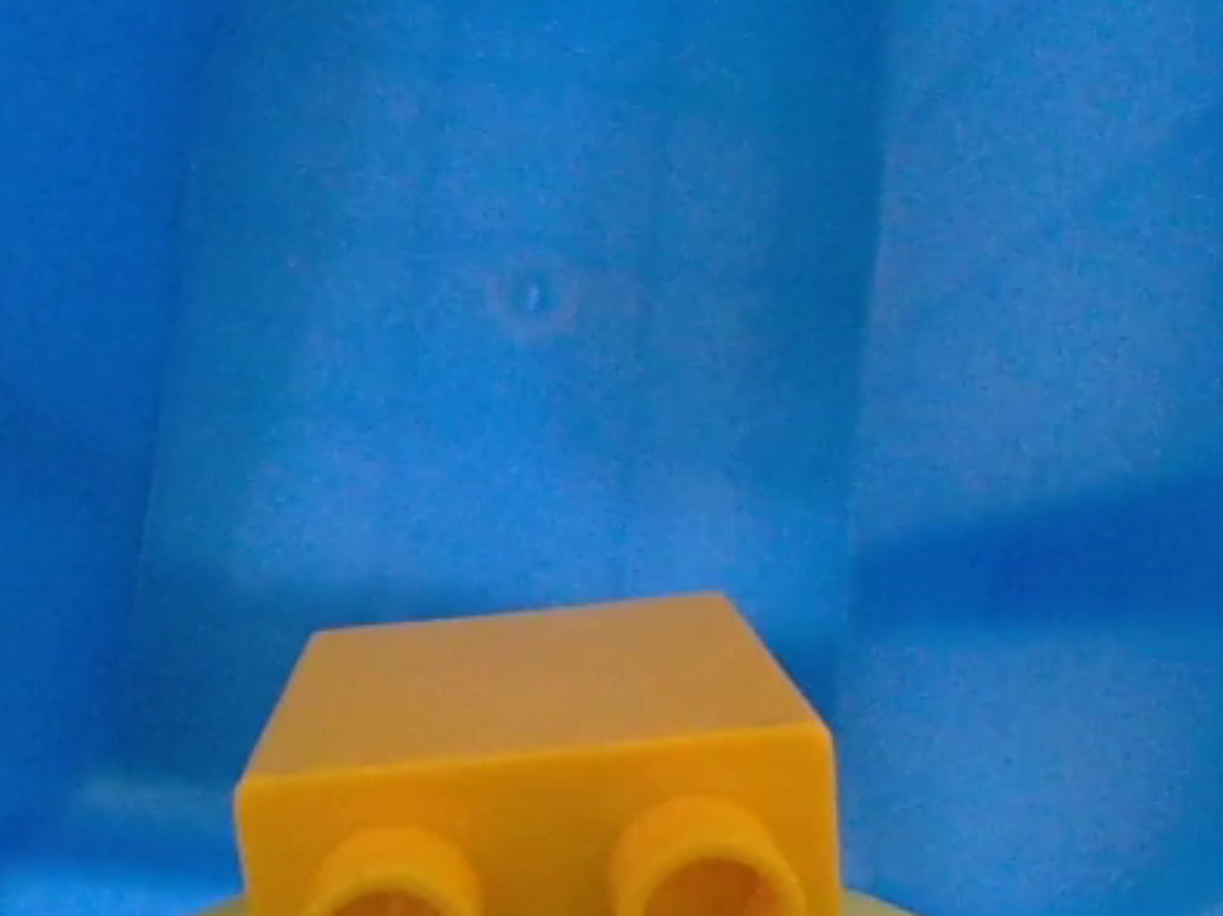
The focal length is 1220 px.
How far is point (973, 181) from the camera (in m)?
0.192
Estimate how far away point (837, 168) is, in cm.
22.9
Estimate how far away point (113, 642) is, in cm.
19.4
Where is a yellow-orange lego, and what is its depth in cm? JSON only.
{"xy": [534, 830], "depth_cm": 6.5}
